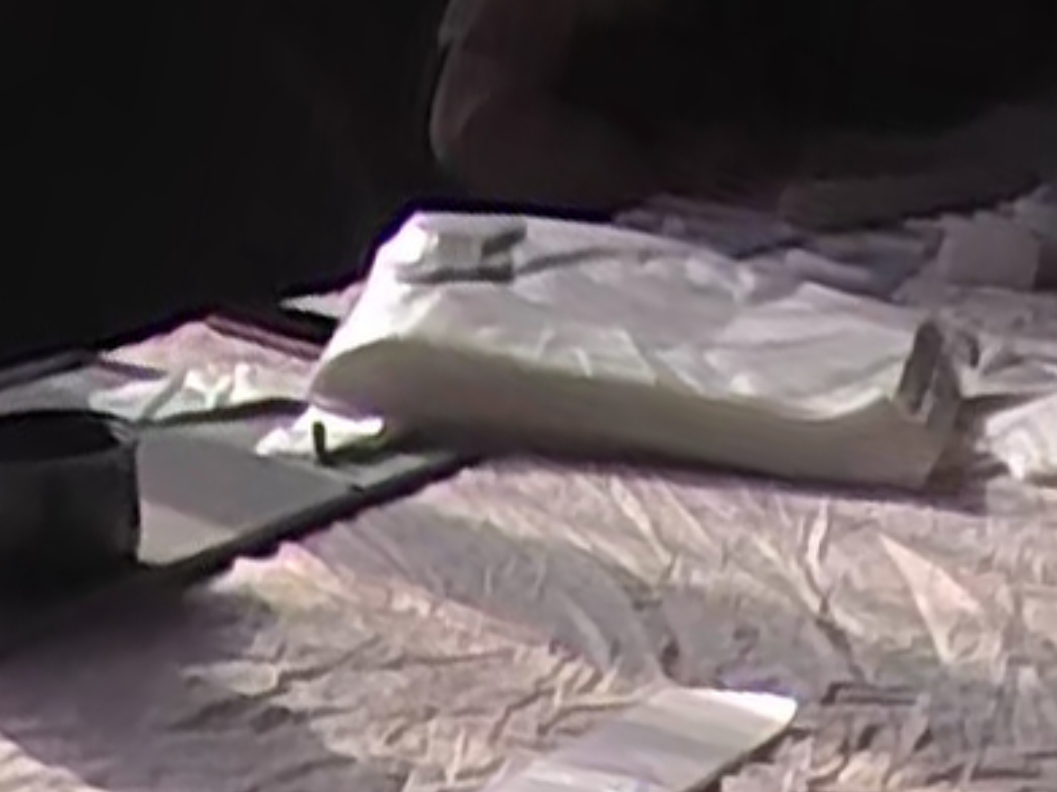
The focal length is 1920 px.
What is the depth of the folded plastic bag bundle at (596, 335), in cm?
122.9
